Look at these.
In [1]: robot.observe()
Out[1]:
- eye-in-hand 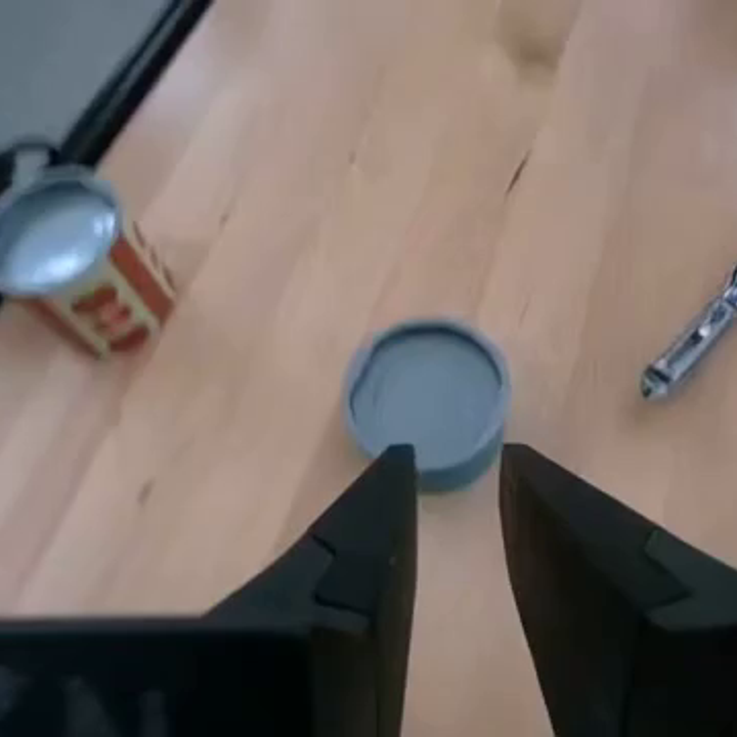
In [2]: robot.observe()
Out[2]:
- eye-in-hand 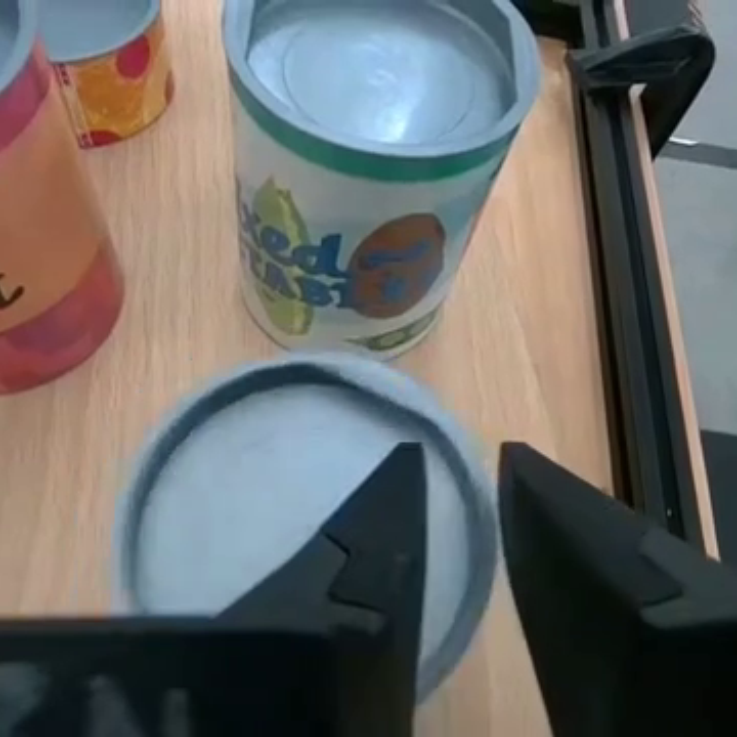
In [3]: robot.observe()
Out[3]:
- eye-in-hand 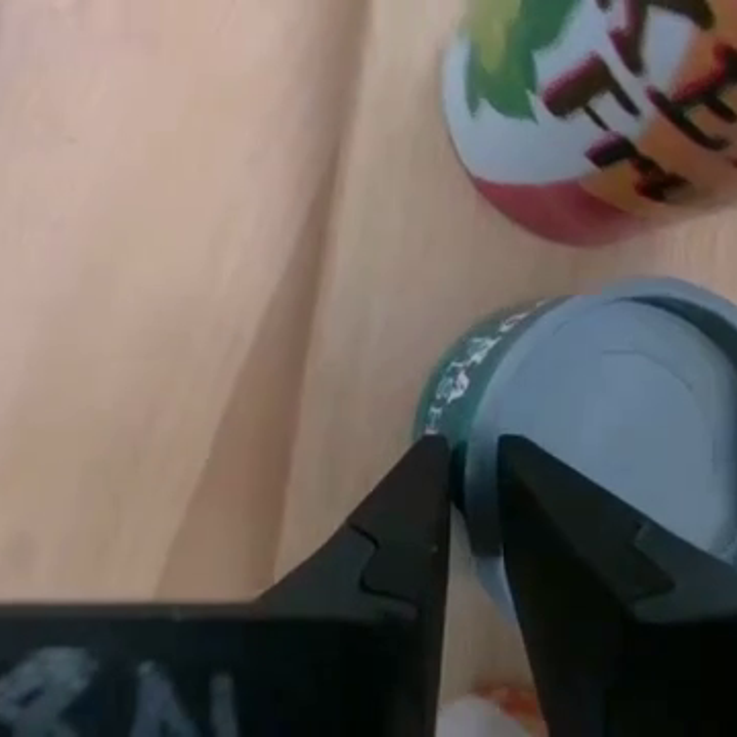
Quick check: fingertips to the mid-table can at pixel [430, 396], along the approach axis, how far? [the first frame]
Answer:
14.4 cm
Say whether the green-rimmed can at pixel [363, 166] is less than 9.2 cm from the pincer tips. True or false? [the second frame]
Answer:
true
